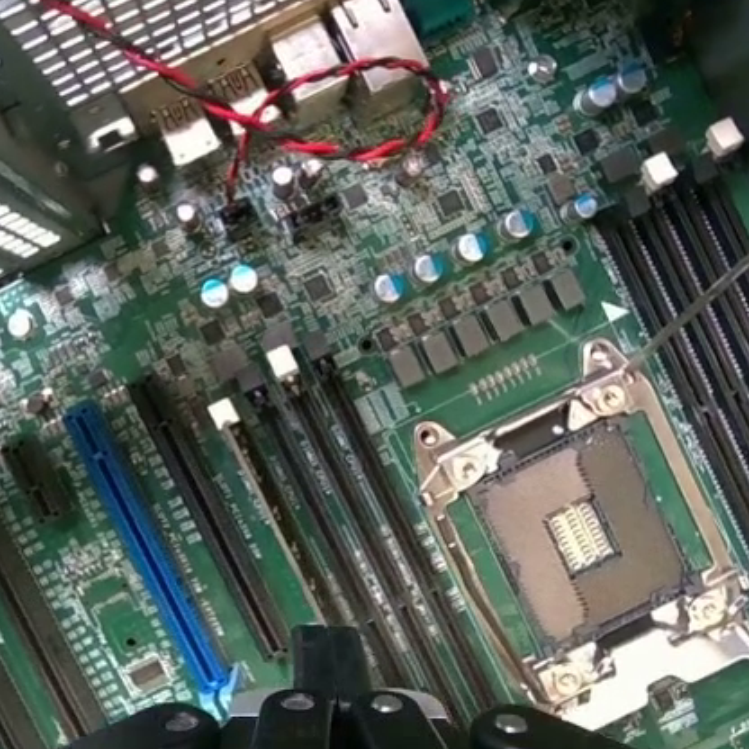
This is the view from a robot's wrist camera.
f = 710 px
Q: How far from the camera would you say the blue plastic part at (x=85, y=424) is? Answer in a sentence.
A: I'd say 203 millimetres.
